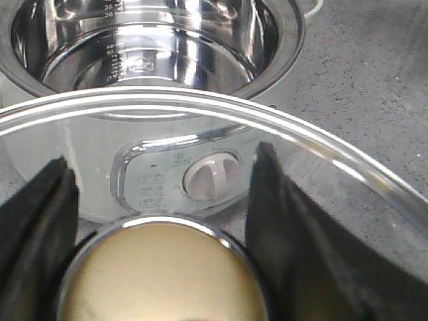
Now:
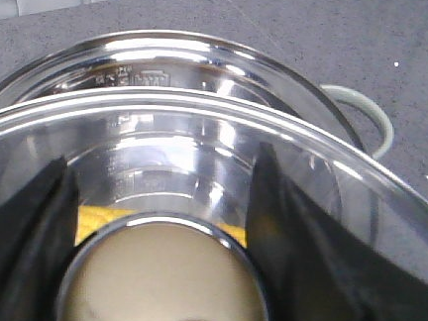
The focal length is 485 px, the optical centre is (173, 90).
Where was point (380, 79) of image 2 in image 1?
out of view
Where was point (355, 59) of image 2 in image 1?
out of view
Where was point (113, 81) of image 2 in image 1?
out of view
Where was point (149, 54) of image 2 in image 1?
out of view
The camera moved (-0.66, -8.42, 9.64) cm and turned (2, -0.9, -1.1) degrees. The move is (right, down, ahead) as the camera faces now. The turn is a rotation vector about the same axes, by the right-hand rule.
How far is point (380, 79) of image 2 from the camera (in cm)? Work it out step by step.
In image 1: out of view, so can't triangulate
Depth ≈ 54.8 cm
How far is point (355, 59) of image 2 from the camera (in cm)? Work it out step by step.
In image 1: out of view, so can't triangulate
Depth ≈ 57.5 cm
